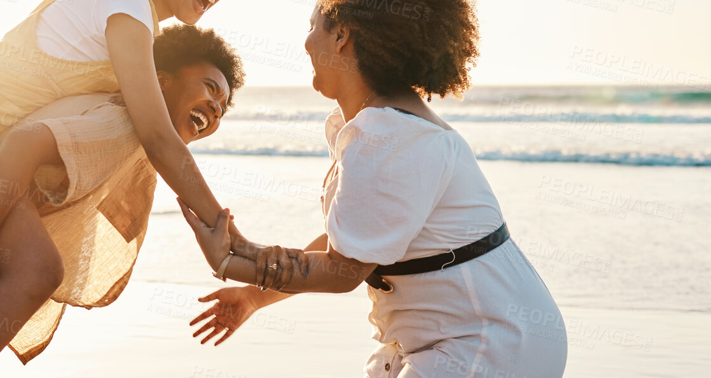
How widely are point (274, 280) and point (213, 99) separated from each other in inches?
31.0

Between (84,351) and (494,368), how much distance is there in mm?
3631

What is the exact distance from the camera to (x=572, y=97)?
31.3m

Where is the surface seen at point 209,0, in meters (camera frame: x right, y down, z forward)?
(-0.53, -0.69, 2.95)

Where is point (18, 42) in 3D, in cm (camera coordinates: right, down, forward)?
(-105, -46, 251)

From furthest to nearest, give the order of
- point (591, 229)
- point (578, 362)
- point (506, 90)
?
1. point (506, 90)
2. point (591, 229)
3. point (578, 362)

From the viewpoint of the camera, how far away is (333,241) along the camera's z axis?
2.06 metres

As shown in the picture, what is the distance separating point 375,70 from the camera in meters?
2.23

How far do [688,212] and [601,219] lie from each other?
1211 mm

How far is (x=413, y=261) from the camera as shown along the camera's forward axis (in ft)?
7.00

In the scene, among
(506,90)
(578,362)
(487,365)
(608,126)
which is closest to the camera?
(487,365)

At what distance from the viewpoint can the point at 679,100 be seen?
90.0 feet

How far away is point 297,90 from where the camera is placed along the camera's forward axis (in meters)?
44.6

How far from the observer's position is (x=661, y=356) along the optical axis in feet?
17.3

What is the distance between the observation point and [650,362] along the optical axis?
5.14 metres

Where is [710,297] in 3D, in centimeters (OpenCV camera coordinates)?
(278, 85, 662)

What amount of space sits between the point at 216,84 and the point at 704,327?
14.5 feet

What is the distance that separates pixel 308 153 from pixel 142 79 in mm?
14501

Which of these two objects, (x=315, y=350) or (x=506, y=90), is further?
(x=506, y=90)

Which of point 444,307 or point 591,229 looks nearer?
point 444,307

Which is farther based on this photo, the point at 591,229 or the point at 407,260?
the point at 591,229

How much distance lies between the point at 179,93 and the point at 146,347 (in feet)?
9.40

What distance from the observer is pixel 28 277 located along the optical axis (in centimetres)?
216
